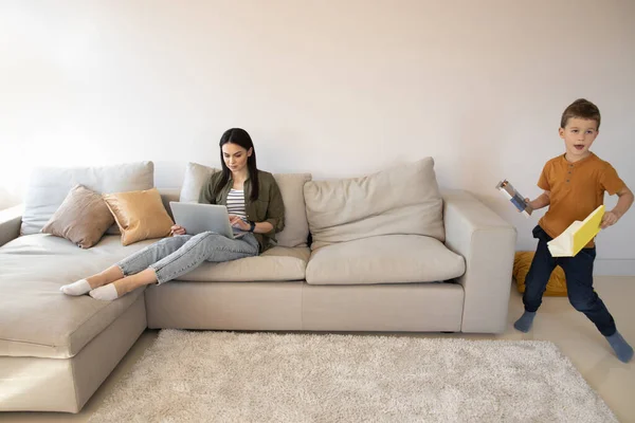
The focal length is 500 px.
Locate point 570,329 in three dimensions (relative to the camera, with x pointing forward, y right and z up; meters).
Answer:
(2.80, 1.43, -0.67)

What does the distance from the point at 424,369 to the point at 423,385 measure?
5.1 inches

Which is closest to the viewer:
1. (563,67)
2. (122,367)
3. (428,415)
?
(428,415)

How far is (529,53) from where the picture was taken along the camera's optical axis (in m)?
3.27

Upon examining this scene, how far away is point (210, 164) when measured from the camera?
3.50 meters

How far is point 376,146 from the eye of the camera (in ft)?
11.3

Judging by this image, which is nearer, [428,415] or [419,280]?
[428,415]

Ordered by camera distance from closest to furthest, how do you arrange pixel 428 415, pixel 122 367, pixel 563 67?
pixel 428 415, pixel 122 367, pixel 563 67

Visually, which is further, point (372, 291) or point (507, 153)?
point (507, 153)

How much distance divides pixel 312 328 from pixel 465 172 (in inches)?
62.7

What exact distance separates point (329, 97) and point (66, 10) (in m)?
1.84

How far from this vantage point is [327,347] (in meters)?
2.54

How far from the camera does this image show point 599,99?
3334 mm

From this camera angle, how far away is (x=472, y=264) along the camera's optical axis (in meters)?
2.59

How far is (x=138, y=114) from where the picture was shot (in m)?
3.43

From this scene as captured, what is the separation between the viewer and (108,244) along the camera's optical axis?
2.93 m

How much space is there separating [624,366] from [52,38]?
12.9 feet

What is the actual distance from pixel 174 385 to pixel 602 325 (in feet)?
6.96

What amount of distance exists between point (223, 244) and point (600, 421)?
1.90 meters

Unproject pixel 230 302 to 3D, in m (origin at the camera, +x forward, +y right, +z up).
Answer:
(2.68, -0.47, -0.49)

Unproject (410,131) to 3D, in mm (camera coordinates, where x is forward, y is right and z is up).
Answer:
(3404, 636, 549)

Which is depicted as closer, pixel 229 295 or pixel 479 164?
pixel 229 295

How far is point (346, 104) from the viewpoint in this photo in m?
3.37
